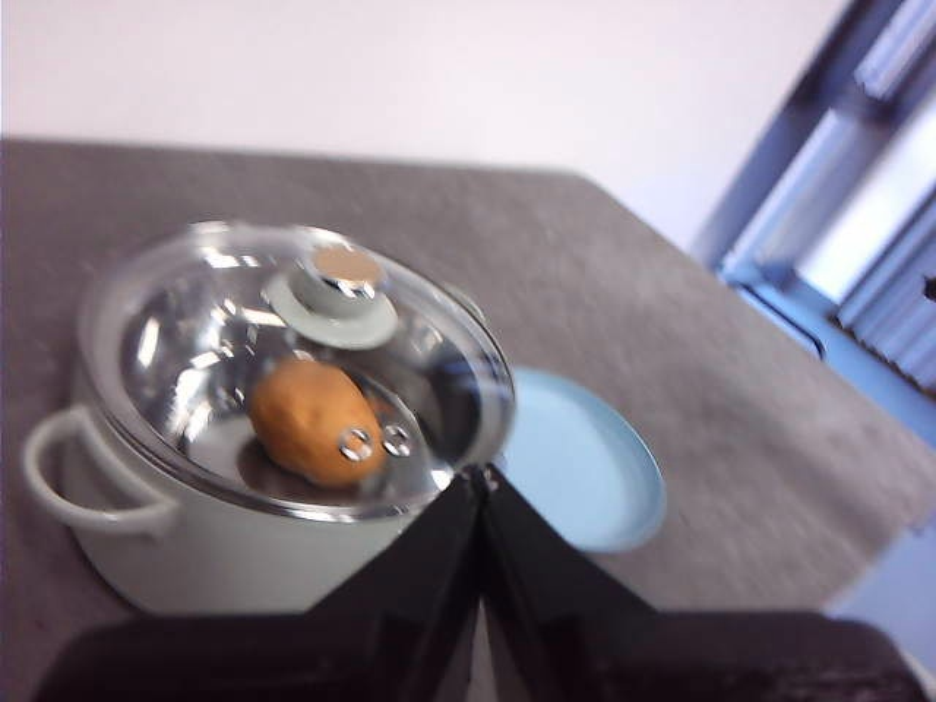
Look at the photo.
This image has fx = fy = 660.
end effector tip to the potato at 307,405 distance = 279 mm
